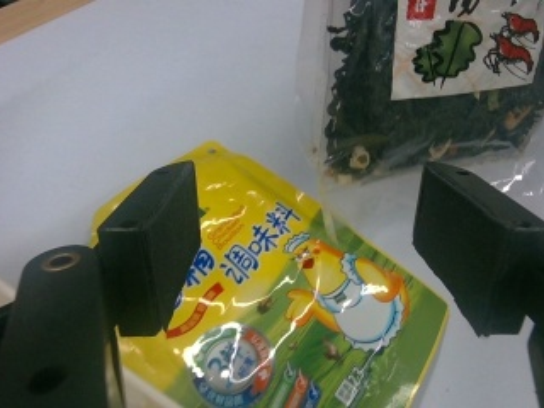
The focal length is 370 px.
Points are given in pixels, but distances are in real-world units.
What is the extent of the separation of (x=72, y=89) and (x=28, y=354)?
1.045 ft

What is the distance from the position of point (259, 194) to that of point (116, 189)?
3.95 inches

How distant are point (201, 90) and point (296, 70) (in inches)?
3.58

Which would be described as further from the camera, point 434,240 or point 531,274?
point 434,240

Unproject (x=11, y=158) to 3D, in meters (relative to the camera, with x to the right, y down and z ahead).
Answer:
(-0.185, -0.032, 0.267)

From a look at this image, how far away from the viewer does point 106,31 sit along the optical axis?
0.37 metres

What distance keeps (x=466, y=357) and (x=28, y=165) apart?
31.2 centimetres

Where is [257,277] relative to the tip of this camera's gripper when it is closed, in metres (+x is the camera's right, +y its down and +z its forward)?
(-0.017, 0.047, 0.103)

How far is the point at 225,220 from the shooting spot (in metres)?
0.23

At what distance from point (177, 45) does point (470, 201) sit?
356mm

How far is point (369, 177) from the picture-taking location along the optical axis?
283 millimetres

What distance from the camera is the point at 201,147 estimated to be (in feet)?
0.92

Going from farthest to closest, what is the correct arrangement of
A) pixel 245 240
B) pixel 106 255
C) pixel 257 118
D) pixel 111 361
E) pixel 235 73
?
1. pixel 235 73
2. pixel 257 118
3. pixel 245 240
4. pixel 106 255
5. pixel 111 361

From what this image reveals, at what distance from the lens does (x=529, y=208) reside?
28.0cm

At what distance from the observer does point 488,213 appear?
78 mm

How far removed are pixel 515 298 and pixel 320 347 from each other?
12.3 cm

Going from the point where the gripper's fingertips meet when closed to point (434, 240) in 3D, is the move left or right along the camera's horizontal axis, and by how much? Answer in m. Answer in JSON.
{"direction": "right", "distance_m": 0.035}

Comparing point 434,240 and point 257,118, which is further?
point 257,118

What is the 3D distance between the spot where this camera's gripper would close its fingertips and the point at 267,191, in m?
0.14

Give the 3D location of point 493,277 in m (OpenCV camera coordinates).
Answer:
(0.047, 0.016, 0.077)

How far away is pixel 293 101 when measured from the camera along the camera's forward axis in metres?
0.33

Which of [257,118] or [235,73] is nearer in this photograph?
[257,118]

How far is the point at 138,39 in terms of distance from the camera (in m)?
0.37

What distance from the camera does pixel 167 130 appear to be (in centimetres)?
29.7

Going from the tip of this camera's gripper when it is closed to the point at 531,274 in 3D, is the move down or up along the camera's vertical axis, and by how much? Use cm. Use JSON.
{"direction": "down", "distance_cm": 1.9}

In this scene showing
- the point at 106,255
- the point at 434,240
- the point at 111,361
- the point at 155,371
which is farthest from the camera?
the point at 155,371

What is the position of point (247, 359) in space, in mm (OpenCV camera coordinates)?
(-12, 77, 182)
